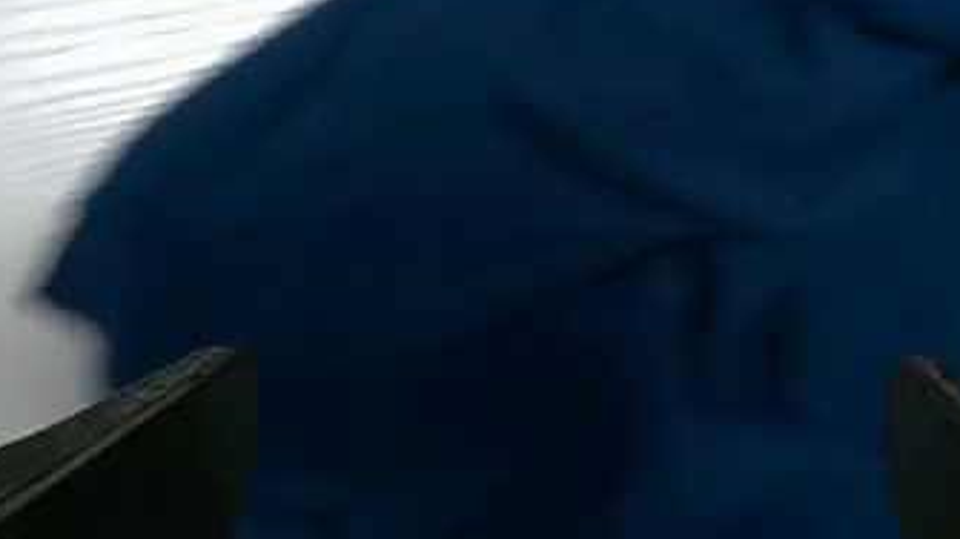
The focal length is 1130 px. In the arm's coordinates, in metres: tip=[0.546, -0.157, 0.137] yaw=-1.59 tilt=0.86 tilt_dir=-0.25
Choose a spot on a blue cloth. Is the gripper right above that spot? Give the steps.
Blue cloth: pixel (577, 225)
Spot straight below the gripper: (461, 299)
Gap right in the image ~ 0.027 m
Gap up in the image ~ 0.017 m
Image right, in the arm's axes = (cos(yaw), sin(yaw)) = (cos(-1.59), sin(-1.59)) = (-0.019, -1.000)
Image up, in the arm's axes = (-sin(yaw), cos(yaw)) = (1.000, -0.019)
Move = gap right * image right + gap up * image up = 0.027 * (-0.019, -1.000) + 0.017 * (1.000, -0.019) = (0.016, -0.027) m
Target = tip + move = (0.546, -0.157) + (0.016, -0.027) = (0.562, -0.184) m
Length of the move = sqrt(0.016**2 + (-0.027)**2) = 0.031 m
Lined up (within 0.02 m)? 0.031 >= 0.02, so no
